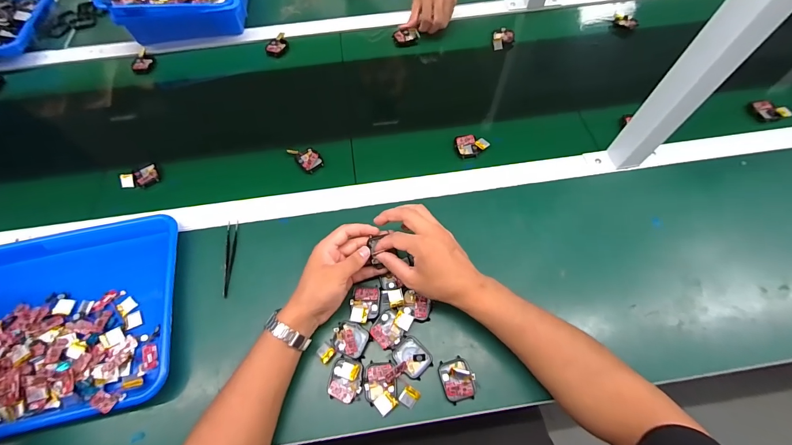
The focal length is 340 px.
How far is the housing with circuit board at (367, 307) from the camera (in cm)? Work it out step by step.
Opposite edges: (363, 286), (363, 323)
Actual size across the line of sight ~ 4.9 cm
Apparent size = 323 - 286 = 37 px
Distance = focal length * actual size / apparent size = 340 * 4.9 / 37 = 45.0 cm
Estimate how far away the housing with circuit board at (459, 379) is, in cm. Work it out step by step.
Opposite edges: (457, 356), (471, 398)
Actual size across the line of sight ~ 5.3 cm
Apparent size = sqrt((471 - 457)**2 + (398 - 356)**2) = 44 px
Distance = focal length * actual size / apparent size = 340 * 5.3 / 44 = 41.0 cm
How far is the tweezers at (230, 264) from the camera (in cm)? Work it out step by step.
Opposite edges: (233, 224), (227, 297)
Actual size across the line of sight ~ 10.6 cm
Apparent size = sqrt((233 - 227)**2 + (297 - 224)**2) = 73 px
Distance = focal length * actual size / apparent size = 340 * 10.6 / 73 = 49.4 cm
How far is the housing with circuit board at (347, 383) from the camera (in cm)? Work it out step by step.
Opposite edges: (345, 357), (345, 403)
Actual size across the line of sight ~ 5.6 cm
Apparent size = 403 - 357 = 46 px
Distance = focal length * actual size / apparent size = 340 * 5.6 / 46 = 41.4 cm
